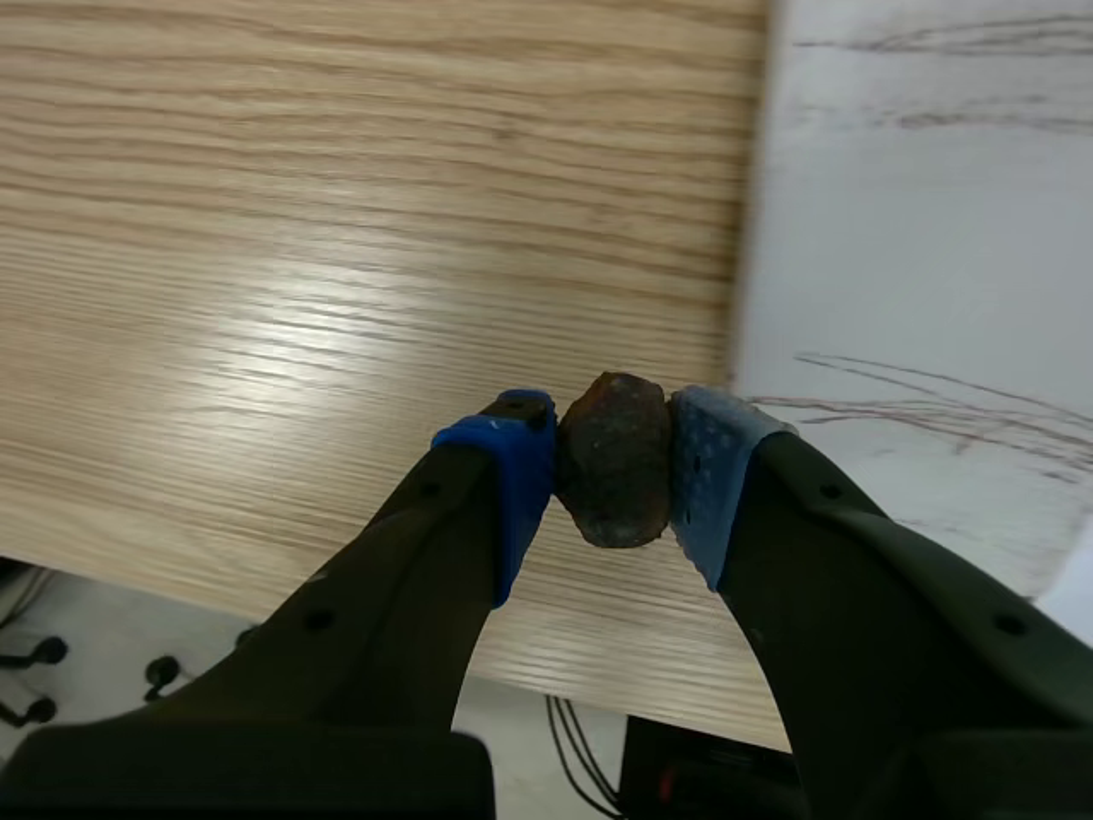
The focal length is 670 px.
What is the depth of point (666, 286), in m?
0.123
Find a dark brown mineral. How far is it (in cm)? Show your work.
Pixel: (612, 462)
Opposite edges: (557, 460), (670, 460)
Apparent size = 670 - 557 = 113 px
True size ~ 2.2 cm
Depth = focal length * true size / apparent size = 670 * 2.2 / 113 = 13.0 cm
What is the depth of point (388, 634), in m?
0.075
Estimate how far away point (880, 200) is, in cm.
9.2
